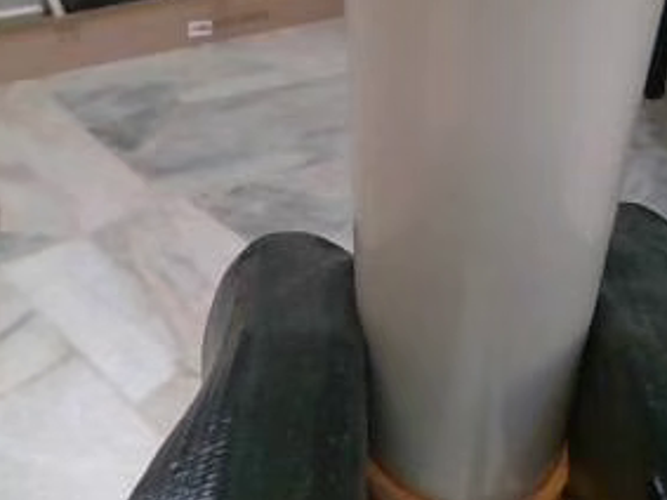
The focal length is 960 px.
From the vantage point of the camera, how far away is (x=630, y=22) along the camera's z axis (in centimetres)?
6.3

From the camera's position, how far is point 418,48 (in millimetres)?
64

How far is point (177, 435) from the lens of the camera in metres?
0.085

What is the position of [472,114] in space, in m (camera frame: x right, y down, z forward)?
(0.010, -0.009, 0.064)

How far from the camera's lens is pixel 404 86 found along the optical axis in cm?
6.6

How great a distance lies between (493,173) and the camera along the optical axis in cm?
6.6

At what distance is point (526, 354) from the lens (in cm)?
7.7

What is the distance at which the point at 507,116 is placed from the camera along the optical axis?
0.210 feet

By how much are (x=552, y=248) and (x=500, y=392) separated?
1.5cm

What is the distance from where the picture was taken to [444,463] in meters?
0.085

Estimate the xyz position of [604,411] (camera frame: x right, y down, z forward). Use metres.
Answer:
(0.022, 0.013, 0.078)

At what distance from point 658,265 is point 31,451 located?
1.114 metres

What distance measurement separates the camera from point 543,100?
63 millimetres

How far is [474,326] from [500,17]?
0.083 ft

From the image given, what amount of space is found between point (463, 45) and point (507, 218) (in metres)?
0.013

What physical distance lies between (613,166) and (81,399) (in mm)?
1166

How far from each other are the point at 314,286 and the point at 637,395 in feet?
0.096

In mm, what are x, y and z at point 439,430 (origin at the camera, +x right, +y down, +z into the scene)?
(9, 16, 83)
